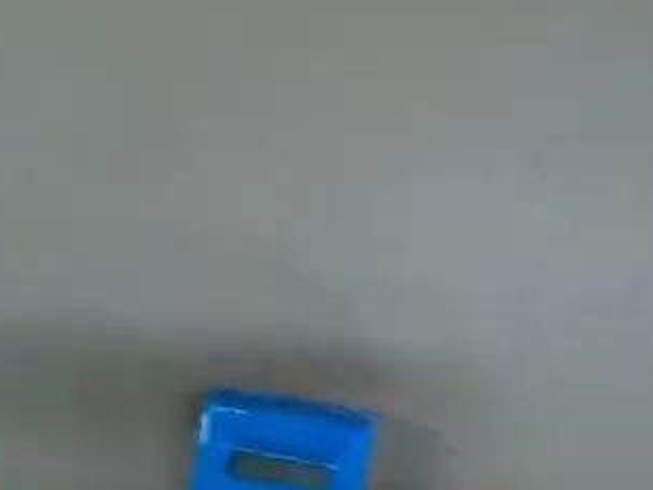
What's the camera depth reading for pixel [51, 274]?
Answer:
Approximately 11.4 inches.
In the actual world, pixel [323, 1] is how far from pixel [355, 26]?
Answer:
Roughly 0.5 inches.
How far is pixel [316, 438] from me, looking through this camera?
Answer:
Roughly 9.7 inches.
Work out how far pixel [584, 119] is from the camera's viewpoint.
Answer:
I'd estimate 11.0 inches.
Based on this photo, what's the distance between pixel [51, 274] and pixel [346, 145]?
Answer:
Best guess: 4.3 inches.
What's the z-distance of pixel [346, 145] from the camera?
Answer:
About 11.2 inches.
dist pixel [316, 438] to pixel [505, 75]?
Answer:
It's about 5.4 inches.
Camera-to-pixel [355, 26] range?
Answer:
I'd estimate 11.4 inches.
